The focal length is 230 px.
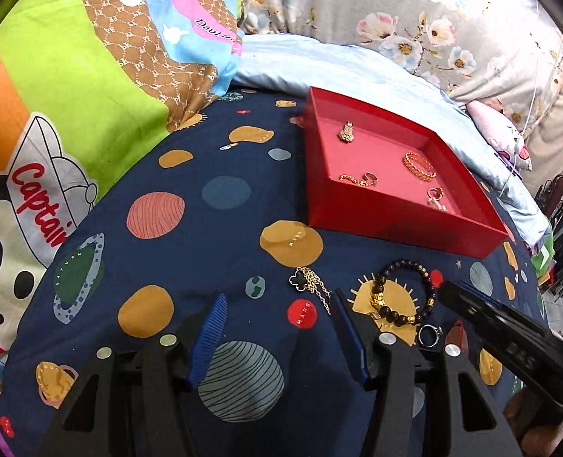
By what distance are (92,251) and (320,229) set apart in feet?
0.587

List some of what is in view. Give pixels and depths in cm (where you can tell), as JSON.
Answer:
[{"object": "gold bangle", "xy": [419, 166]}, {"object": "red tray", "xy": [401, 222], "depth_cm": 17.2}, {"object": "black bead bracelet", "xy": [401, 290]}, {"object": "black clover", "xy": [311, 283], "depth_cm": 15.4}, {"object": "cartoon monkey blanket", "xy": [69, 102]}, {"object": "silver ring", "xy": [430, 334]}]

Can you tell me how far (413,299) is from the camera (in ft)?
0.528

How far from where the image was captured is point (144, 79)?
206 mm

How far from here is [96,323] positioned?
10.0 centimetres

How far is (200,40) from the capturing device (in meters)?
0.311

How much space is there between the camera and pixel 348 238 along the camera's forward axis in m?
0.184

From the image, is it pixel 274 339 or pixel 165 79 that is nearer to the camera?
pixel 274 339

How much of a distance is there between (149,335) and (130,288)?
3.4 centimetres

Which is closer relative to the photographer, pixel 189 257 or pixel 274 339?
pixel 274 339

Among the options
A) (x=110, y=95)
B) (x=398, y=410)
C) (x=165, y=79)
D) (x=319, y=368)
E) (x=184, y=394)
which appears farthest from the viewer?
(x=165, y=79)

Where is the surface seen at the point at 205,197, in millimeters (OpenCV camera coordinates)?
(-63, -26, 184)

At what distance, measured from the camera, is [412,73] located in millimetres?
867

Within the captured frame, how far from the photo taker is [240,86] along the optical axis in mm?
389

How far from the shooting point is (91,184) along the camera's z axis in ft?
0.483

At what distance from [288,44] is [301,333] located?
0.927m

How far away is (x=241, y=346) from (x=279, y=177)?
0.504 feet

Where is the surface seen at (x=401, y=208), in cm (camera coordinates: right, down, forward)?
(9.1, -1.5, 15.9)
